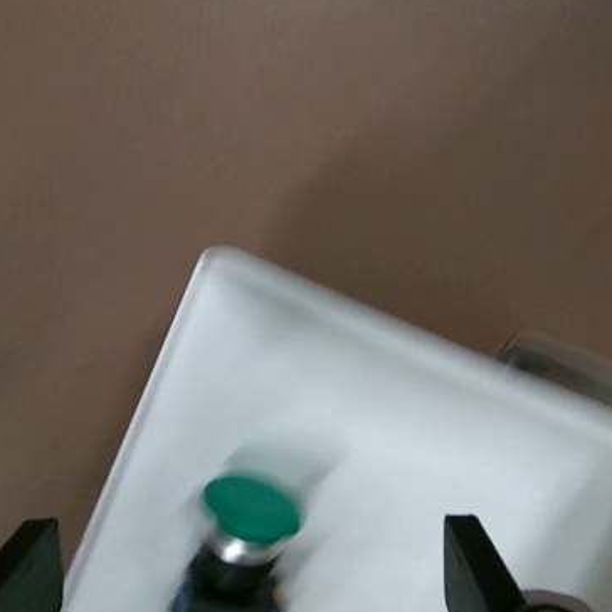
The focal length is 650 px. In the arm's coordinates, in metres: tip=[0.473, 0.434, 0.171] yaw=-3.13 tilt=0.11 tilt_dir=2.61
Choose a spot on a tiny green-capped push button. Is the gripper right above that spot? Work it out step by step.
Tiny green-capped push button: at (237, 559)
Where the gripper would land: (238, 360)
Gap right in the image ≈ -0.004 m
Gap up in the image ≈ -0.086 m
Image right, in the arm's axes = (cos(yaw), sin(yaw)) = (cos(-3.13), sin(-3.13)) = (-1.000, -0.012)
Image up, in the arm's axes = (-sin(yaw), cos(yaw)) = (0.012, -1.000)
Move = gap right × image right + gap up × image up = -0.004 × (-1.000, -0.012) + (-0.086) × (0.012, -1.000) = (0.003, 0.086) m
New position = tip + move = (0.473, 0.434) + (0.003, 0.086) = (0.476, 0.520) m
Length of the move = √(0.003² + 0.086²) = 0.086 m
Lined up (within 0.02 m)? 0.086 ≥ 0.02, so no
